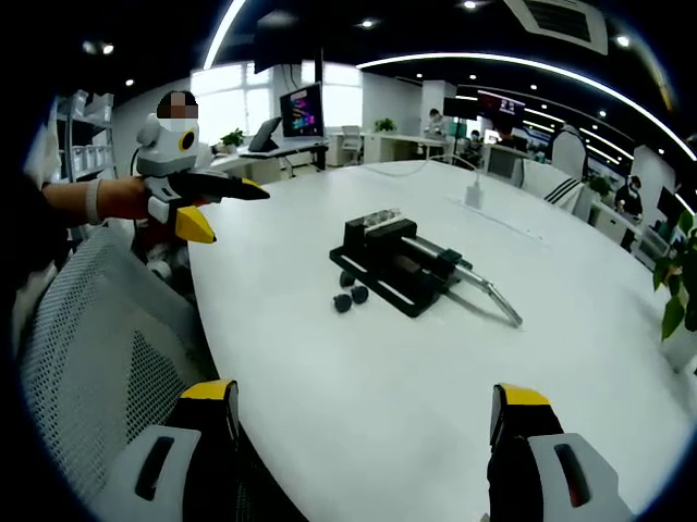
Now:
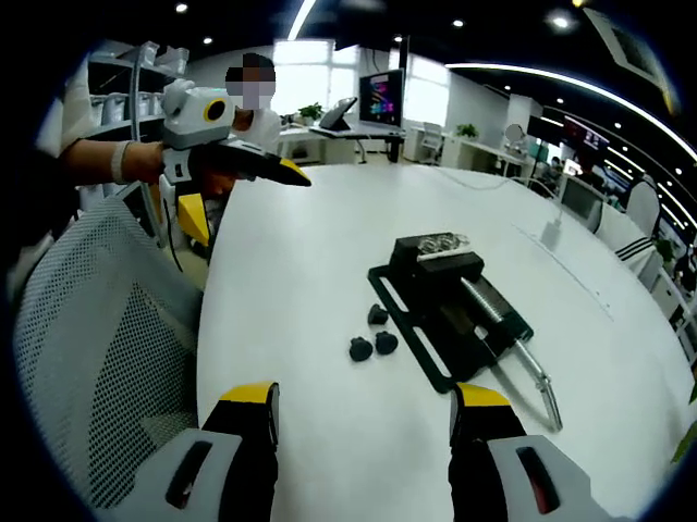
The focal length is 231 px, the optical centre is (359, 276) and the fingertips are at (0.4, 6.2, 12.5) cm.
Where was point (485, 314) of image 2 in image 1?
[426, 255]
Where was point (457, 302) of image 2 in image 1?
[404, 254]
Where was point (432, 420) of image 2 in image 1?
[413, 338]
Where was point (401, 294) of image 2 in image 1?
[359, 262]
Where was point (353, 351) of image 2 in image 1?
[337, 304]
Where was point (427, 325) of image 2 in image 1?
[386, 277]
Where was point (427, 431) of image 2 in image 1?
[411, 348]
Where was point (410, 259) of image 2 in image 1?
[359, 234]
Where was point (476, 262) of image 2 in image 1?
[410, 225]
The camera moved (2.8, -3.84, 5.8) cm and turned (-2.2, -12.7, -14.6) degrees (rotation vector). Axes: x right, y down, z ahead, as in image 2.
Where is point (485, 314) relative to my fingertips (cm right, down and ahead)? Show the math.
Match in image 1: (426, 255)
Lens distortion: too large to triangulate
Depth: about 17.7 cm
Right of the camera: about 10.8 cm
Down from the camera: about 3.3 cm
Offset = (right, down, depth) - fingertips = (10.8, 3.3, 17.7) - (0.4, 6.2, 12.5) = (10.4, -2.9, 5.2) cm
Would the fingertips close on that exact spot? no
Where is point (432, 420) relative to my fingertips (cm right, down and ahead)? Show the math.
Match in image 1: (413, 338)
Lens distortion: too large to triangulate
Depth: about 13.8 cm
Right of the camera: about 5.3 cm
Down from the camera: about 10.5 cm
Offset = (right, down, depth) - fingertips = (5.3, 10.5, 13.8) - (0.4, 6.2, 12.5) = (4.9, 4.3, 1.3) cm
Would the fingertips close on that exact spot? no
